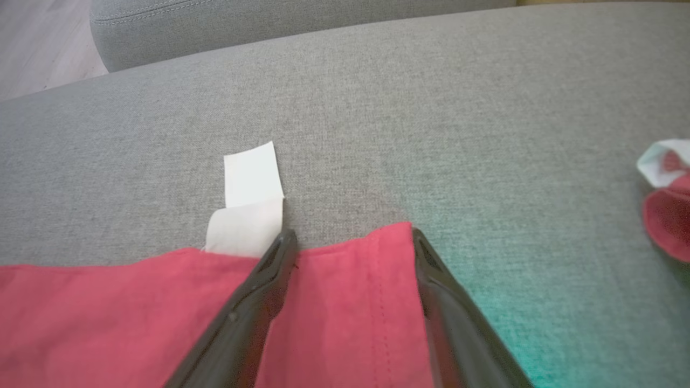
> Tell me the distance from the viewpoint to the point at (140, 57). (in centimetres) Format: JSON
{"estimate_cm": 32.4}
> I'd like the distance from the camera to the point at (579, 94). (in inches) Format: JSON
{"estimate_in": 4.9}
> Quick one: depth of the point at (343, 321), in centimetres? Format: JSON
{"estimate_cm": 9.0}
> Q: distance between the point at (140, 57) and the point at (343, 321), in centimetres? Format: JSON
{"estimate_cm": 42.0}
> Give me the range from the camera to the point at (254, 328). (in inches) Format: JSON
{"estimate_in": 2.7}
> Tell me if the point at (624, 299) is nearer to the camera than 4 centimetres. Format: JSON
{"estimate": false}
